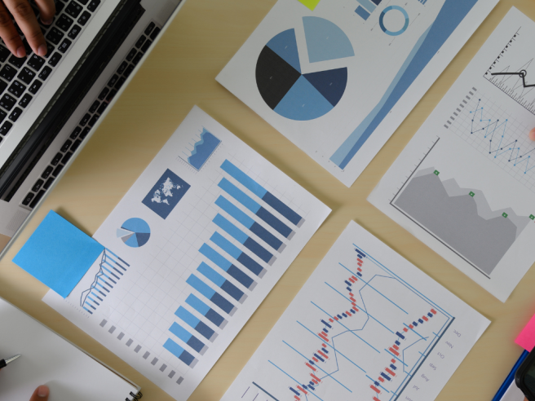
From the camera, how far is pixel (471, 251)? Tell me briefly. The camera is separated from pixel (471, 251) by 58 cm.
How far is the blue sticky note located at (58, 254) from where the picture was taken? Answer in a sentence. From the viewpoint of this photo, the blue sticky note located at (58, 254) is 58 cm away.
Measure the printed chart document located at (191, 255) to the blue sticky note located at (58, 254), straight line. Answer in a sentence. A string stretched from the printed chart document located at (191, 255) to the blue sticky note located at (58, 254) would measure 15 cm.
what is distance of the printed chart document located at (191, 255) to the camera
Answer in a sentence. The range from the camera to the printed chart document located at (191, 255) is 58 cm.
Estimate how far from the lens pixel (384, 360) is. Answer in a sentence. In this image, the depth of pixel (384, 360) is roughly 58 cm.
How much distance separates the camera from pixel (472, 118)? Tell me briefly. The range from the camera to pixel (472, 118) is 59 cm.
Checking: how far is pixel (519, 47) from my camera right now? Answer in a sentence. In this image, the depth of pixel (519, 47) is roughly 59 cm.
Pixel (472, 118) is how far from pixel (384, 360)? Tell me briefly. The 3D distance between pixel (384, 360) and pixel (472, 118) comes to 30 cm.
